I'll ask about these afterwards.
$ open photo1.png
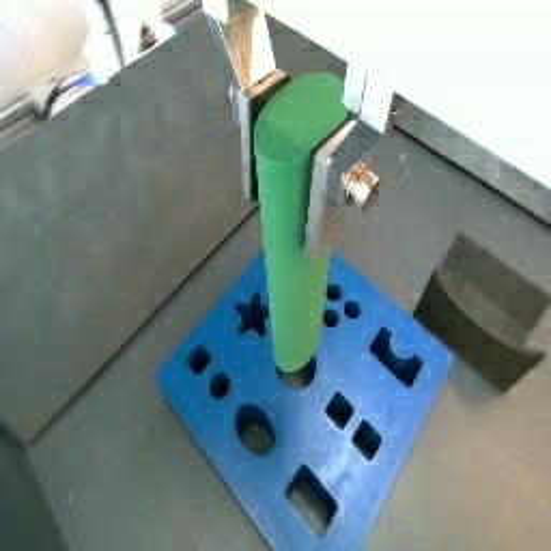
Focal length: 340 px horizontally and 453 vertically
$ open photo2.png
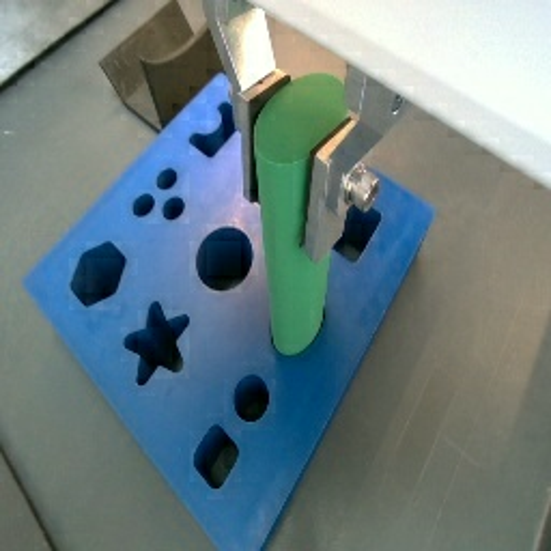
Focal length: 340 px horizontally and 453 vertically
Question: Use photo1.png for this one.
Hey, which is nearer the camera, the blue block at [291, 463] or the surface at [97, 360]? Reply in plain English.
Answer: It looks like the blue block at [291, 463] is nearer.

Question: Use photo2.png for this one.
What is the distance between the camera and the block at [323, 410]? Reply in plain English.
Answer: The depth is 20.8 cm.

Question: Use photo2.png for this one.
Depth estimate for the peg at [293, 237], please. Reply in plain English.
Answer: Depth: 14.7 cm.

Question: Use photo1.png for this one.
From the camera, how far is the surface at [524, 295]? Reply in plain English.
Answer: Approximately 41.1 cm.

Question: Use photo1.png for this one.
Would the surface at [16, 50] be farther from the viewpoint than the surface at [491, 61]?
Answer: Yes.

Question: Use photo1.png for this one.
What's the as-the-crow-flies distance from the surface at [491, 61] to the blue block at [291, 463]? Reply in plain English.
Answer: Looks like 30.2 cm.

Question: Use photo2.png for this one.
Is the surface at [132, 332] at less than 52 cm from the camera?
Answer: Yes.

